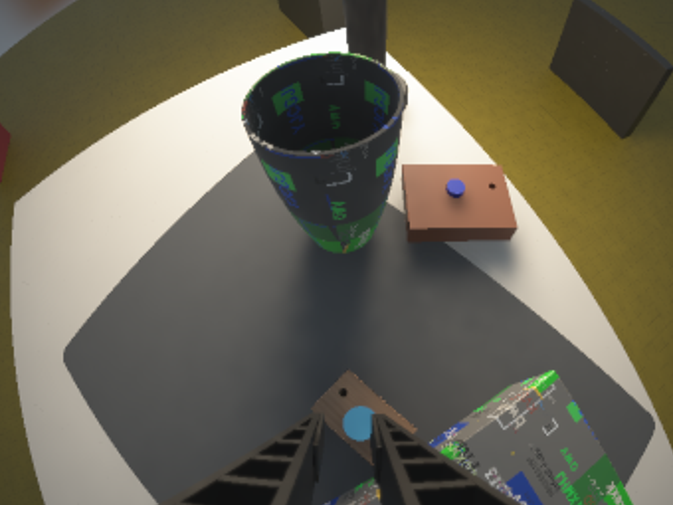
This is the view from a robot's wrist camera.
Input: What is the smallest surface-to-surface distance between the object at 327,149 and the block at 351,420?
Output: 9.7 centimetres
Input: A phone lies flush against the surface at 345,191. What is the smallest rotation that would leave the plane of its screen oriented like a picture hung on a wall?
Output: 3 deg
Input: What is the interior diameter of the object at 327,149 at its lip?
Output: 9.1 centimetres
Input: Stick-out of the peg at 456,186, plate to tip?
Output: 0.6 centimetres
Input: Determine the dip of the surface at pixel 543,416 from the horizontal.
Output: 0 deg
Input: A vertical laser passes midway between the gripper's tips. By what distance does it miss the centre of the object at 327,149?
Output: 17.7 centimetres
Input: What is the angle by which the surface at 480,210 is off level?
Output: 0 deg
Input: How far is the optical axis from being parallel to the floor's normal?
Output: 27 deg
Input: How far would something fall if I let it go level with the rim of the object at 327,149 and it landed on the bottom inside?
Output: 14.8 centimetres
